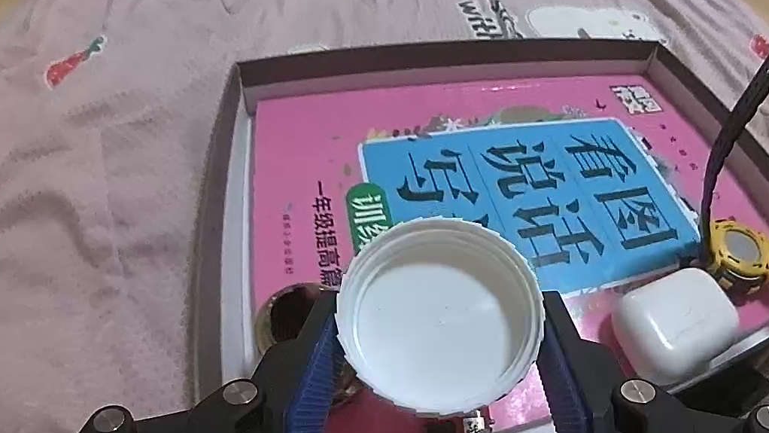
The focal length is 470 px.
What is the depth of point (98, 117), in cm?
23.5
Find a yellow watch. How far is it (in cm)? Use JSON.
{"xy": [746, 254], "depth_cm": 19.8}
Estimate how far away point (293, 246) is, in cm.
20.1
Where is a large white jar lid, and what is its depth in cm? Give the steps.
Position in the image: (439, 314)
Edges: (337, 328), (542, 305)
Apparent size = sqrt((542 - 337)^2 + (328 - 305)^2) = 206 px
True size ≈ 5.0 cm
Distance from the camera = focal length * true size / apparent size = 470 * 5.0 / 206 = 11.4 cm
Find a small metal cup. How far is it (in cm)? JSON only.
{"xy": [290, 318], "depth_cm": 14.2}
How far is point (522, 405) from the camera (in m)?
0.161
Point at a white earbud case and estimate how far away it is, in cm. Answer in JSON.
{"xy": [674, 321], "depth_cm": 16.6}
